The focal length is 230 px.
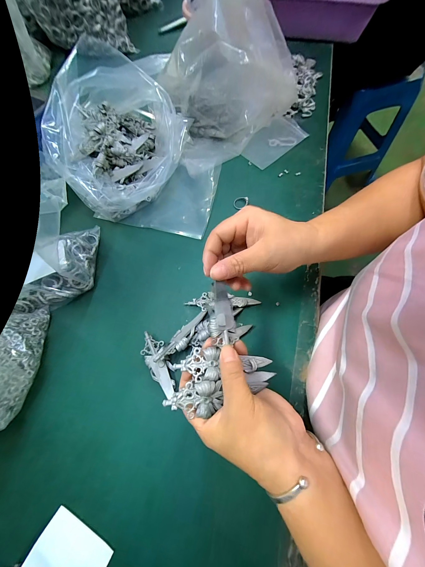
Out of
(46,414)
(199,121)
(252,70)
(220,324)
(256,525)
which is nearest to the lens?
(220,324)

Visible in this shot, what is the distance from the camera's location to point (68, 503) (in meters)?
0.246

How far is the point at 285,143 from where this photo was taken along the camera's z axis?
0.423 m

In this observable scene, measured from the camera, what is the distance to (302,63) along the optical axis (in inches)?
19.05

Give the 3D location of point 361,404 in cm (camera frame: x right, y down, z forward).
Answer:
(12.5, 10.1, 18.9)

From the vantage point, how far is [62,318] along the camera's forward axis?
330 mm

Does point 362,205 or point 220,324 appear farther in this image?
point 362,205

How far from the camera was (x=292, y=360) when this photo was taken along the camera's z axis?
289mm

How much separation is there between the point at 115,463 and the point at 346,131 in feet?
4.250

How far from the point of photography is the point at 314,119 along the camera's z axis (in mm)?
447

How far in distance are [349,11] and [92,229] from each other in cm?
66.4

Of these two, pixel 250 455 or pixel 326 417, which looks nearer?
pixel 250 455

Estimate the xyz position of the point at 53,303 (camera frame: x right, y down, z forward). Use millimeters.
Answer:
(-233, 29, 330)

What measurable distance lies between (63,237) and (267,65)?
38.7cm

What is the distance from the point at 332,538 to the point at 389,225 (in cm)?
27.5

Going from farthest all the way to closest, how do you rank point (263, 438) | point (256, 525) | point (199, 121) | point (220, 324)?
point (199, 121) > point (256, 525) > point (220, 324) > point (263, 438)

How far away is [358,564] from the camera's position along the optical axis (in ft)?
0.485

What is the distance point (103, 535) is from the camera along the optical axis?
0.773 ft

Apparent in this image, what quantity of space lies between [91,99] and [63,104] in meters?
0.055

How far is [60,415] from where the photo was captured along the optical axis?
0.280 meters

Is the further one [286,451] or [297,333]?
[297,333]

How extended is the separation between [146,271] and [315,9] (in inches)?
25.20

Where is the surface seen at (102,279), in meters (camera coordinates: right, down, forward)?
(-0.170, -0.006, 0.348)
